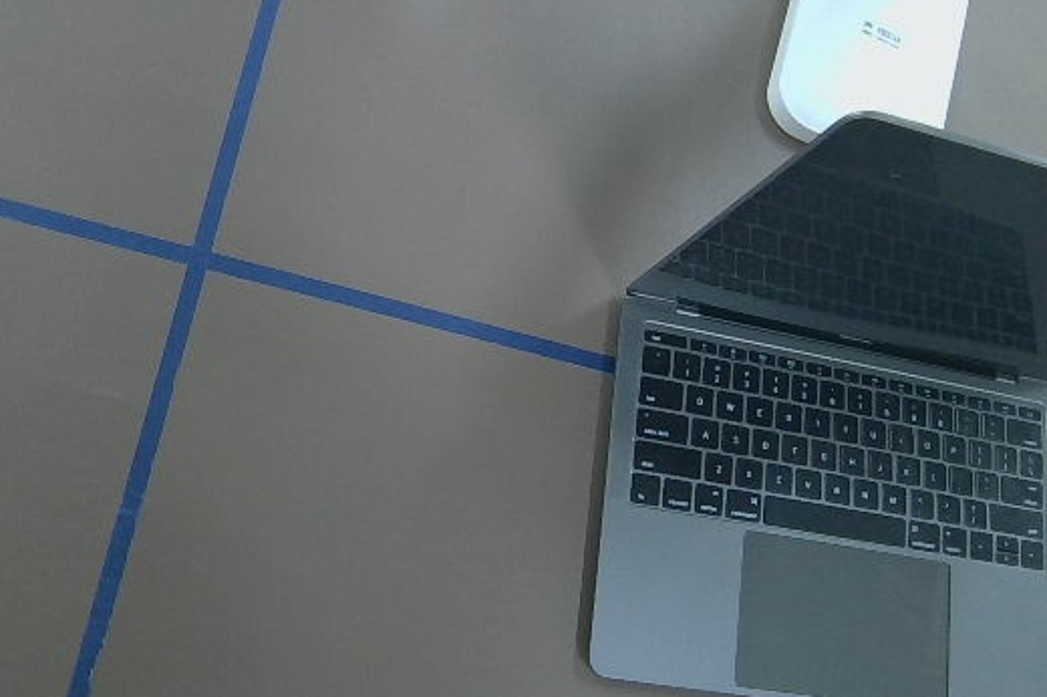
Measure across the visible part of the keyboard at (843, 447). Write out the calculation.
Actual size ≈ 10.5 cm
Edge pixels: (829, 537), (857, 368)
Size in the image = √((857 − 829)² + (537 − 368)²) = 171 px
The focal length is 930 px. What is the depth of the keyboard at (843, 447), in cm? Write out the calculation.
Distance from the camera = focal length × actual size ÷ size in the image = 930 × 10.5 ÷ 171 = 57.1 cm
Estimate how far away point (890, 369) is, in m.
0.577
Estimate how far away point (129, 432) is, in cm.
47.8
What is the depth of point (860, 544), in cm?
55.0
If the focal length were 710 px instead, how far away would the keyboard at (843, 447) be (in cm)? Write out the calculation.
Distance from the camera = focal length × actual size ÷ size in the image = 710 × 10.5 ÷ 171 = 43.6 cm
